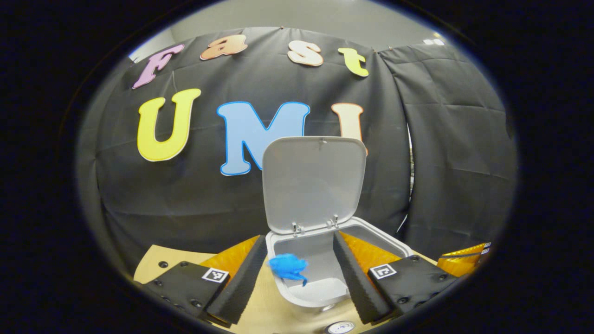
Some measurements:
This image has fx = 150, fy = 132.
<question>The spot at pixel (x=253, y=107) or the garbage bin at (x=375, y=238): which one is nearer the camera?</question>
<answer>garbage bin at (x=375, y=238)</answer>
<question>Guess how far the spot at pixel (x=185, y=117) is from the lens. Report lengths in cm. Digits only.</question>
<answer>45.0</answer>
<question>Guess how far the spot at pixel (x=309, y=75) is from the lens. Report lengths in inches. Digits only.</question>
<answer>20.4</answer>
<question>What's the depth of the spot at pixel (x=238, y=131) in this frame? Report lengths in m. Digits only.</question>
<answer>0.527</answer>
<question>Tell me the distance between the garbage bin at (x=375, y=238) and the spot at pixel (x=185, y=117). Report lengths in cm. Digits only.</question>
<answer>77.3</answer>
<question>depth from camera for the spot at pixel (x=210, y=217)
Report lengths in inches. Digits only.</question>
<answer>20.5</answer>
